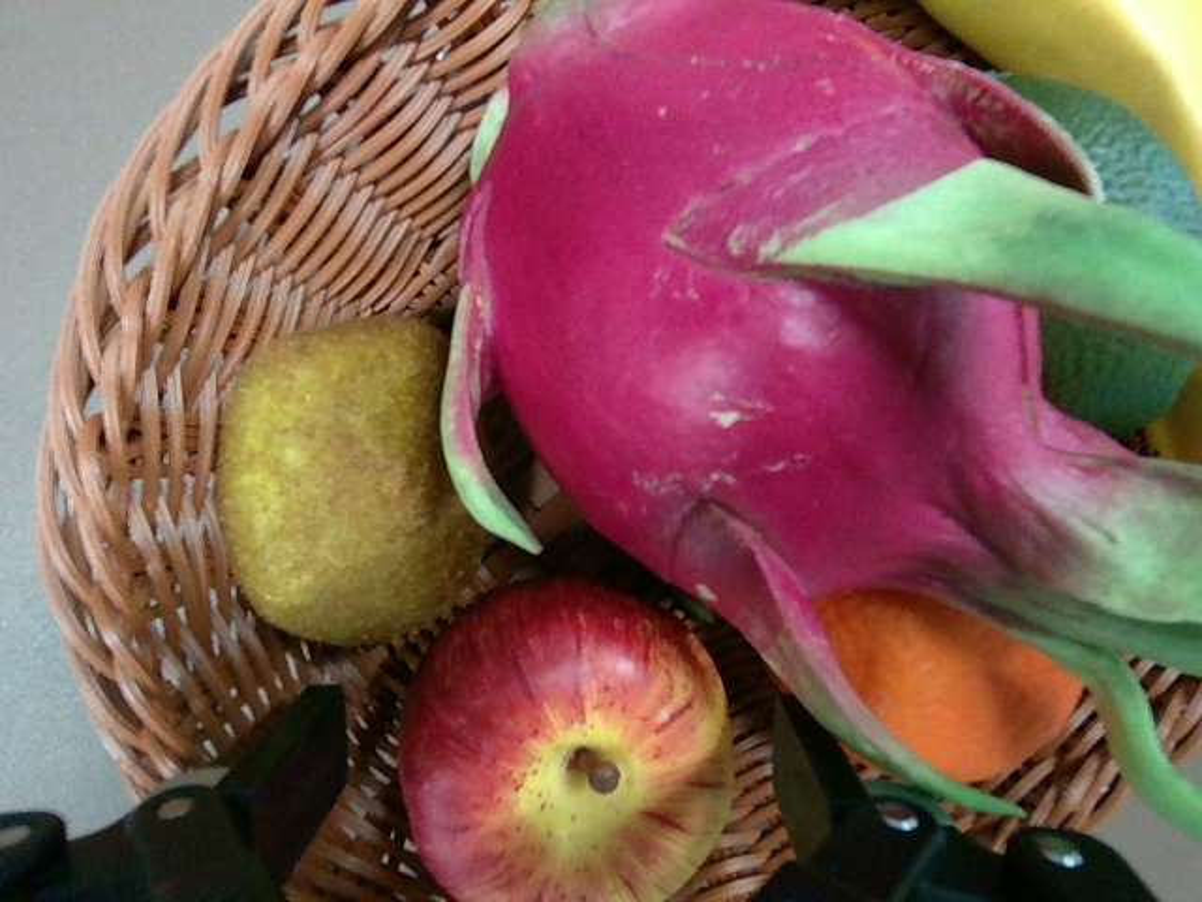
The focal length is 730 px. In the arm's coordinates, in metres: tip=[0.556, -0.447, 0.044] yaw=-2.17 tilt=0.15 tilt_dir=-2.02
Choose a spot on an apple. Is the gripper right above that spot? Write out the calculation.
Apple: at (564, 743)
Spot straight below the gripper: (561, 734)
Error right in the image ≈ -0.002 m
Error up in the image ≈ 0.010 m
Image right, in the arm's axes = (cos(yaw), sin(yaw)) = (cos(-2.17), sin(-2.17)) = (-0.564, -0.826)
Image up, in the arm's axes = (-sin(yaw), cos(yaw)) = (0.826, -0.564)
Move = error right * image right + error up * image up = -0.002 * (-0.564, -0.826) + 0.010 * (0.826, -0.564) = (0.009, -0.004) m
Goal = tip + move = (0.556, -0.447) + (0.009, -0.004) = (0.565, -0.451) m
Distance to move = sqrt(0.009^2 + (-0.004)^2) = 0.010 m
Lined up (within 0.02 m)? 0.010 < 0.02, so yes
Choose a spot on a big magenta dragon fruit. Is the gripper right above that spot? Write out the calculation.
Big magenta dragon fruit: at (752, 339)
Spot straight below the gripper: (561, 734)
Error right in the image ≈ 0.023 m
Error up in the image ≈ 0.082 m
Image right, in the arm's axes = (cos(yaw), sin(yaw)) = (cos(-2.17), sin(-2.17)) = (-0.564, -0.826)
Image up, in the arm's axes = (-sin(yaw), cos(yaw)) = (0.826, -0.564)
Move = error right * image right + error up * image up = 0.023 * (-0.564, -0.826) + 0.082 * (0.826, -0.564) = (0.055, -0.065) m
Goal = tip + move = (0.556, -0.447) + (0.055, -0.065) = (0.611, -0.512) m
Distance to move = sqrt(0.055^2 + (-0.065)^2) = 0.085 m
Lined up (within 0.02 m)? 0.085 >= 0.02, so no
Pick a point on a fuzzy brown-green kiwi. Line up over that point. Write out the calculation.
Fuzzy brown-green kiwi: at (344, 480)
Spot straight below the gripper: (561, 734)
Error right in the image ≈ -0.040 m
Error up in the image ≈ 0.061 m
Image right, in the arm's axes = (cos(yaw), sin(yaw)) = (cos(-2.17), sin(-2.17)) = (-0.564, -0.826)
Image up, in the arm's axes = (-sin(yaw), cos(yaw)) = (0.826, -0.564)
Move = error right * image right + error up * image up = -0.040 * (-0.564, -0.826) + 0.061 * (0.826, -0.564) = (0.073, -0.001) m
Goal = tip + move = (0.556, -0.447) + (0.073, -0.001) = (0.629, -0.448) m
Distance to move = sqrt(0.073^2 + (-0.001)^2) = 0.073 m
Already lined up (within 0.02 m)? 0.073 >= 0.02, so no
